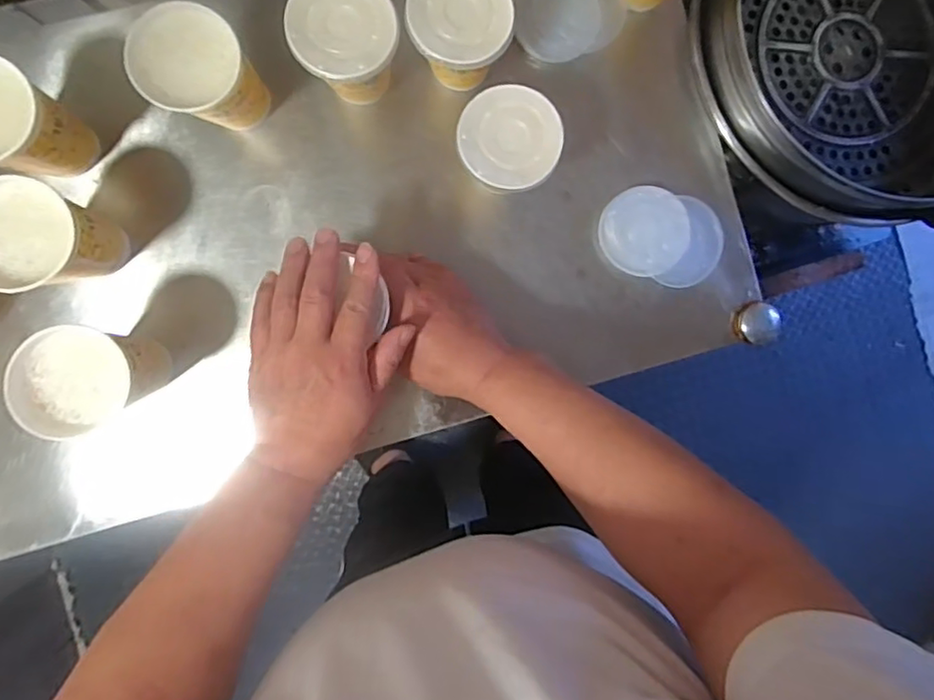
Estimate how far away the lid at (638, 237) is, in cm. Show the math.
Opposite edges: (597, 231), (691, 232)
Physical size: about 8.6 cm
Size in the image = sqrt((691 - 597)^2 + (232 - 231)^2) = 94 px
Focal length: about 610 px
Depth = focal length * physical size / size in the image = 610 * 8.6 / 94 = 55.8 cm
